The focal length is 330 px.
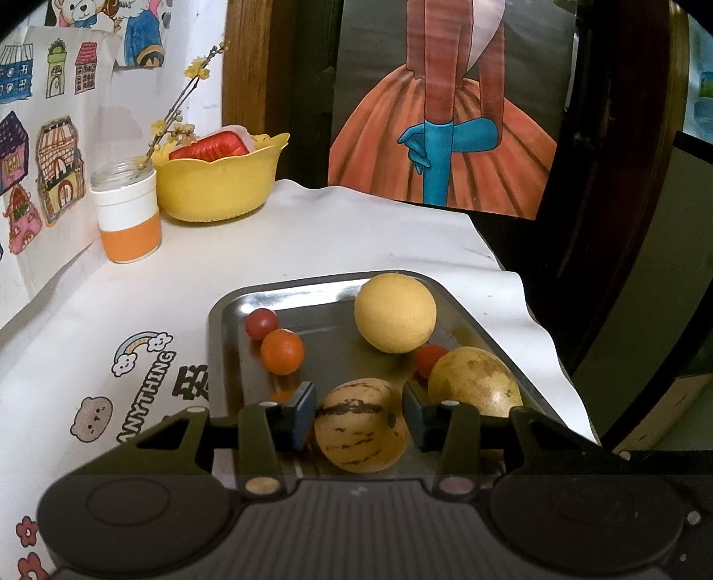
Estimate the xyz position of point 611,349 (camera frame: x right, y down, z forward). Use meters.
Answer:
(0.662, 0.104, 0.680)

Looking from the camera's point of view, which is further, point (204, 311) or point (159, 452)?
point (204, 311)

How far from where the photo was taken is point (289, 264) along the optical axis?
0.338 meters

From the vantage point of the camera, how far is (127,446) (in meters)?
0.064

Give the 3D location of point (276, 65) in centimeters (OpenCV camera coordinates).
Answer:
(-15.0, -44.3, 46.7)

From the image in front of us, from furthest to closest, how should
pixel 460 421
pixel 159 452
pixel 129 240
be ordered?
pixel 129 240 → pixel 460 421 → pixel 159 452

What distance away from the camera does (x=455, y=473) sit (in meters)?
0.063

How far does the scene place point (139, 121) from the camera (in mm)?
326

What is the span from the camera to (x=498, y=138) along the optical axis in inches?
27.54

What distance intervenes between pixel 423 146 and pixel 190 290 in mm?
650

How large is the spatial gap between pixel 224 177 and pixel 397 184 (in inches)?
20.70

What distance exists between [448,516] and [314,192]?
1.745ft

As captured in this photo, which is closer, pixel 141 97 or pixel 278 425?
pixel 278 425

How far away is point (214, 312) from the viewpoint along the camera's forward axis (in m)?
0.244

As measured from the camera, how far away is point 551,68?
22.43 inches

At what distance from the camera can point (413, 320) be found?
21.7 centimetres

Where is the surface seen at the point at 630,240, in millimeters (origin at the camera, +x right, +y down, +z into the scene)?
(656, -168, 587)

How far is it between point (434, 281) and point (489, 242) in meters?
0.671

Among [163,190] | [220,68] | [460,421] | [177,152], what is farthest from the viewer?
[220,68]

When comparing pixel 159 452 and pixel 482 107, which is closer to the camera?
pixel 159 452

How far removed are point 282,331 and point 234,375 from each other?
4.5 cm

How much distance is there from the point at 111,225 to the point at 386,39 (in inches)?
26.15

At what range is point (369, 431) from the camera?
0.466 feet
